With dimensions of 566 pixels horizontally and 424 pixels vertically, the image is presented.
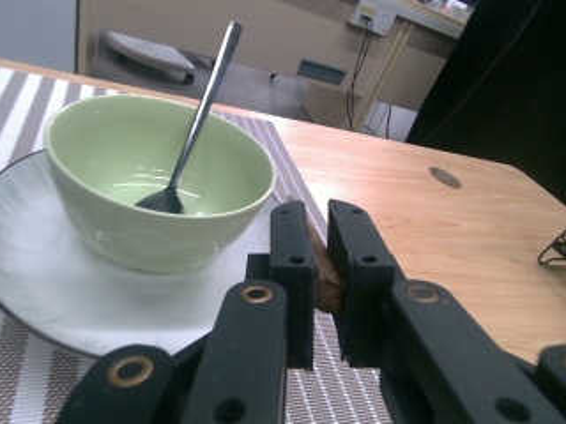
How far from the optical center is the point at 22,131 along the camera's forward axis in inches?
11.33

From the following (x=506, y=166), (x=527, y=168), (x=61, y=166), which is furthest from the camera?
(x=527, y=168)

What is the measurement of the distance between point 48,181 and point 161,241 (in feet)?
0.355

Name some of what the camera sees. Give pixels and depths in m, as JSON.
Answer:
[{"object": "metal spoon", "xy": [198, 124], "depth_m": 0.248}, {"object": "white plate", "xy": [32, 272], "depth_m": 0.191}, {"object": "pale green bowl", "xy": [158, 181], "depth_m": 0.256}]

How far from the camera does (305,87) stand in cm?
227.6

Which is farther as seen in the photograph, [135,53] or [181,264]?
[135,53]

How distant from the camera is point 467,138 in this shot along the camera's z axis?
1556mm

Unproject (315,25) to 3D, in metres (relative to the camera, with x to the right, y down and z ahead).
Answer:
(0.122, -0.701, 1.440)

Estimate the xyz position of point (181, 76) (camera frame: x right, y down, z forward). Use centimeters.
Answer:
(-52.3, -69.3, 195.3)

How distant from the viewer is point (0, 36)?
1185mm

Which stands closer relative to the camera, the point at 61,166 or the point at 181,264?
the point at 61,166

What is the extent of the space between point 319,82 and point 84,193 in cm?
155.4

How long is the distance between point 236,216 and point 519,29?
152.7 centimetres

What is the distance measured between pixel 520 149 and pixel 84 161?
1.626m

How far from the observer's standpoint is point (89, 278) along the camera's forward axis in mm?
203

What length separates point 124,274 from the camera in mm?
213

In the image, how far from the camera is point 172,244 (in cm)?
18.1

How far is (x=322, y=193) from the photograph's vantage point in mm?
377
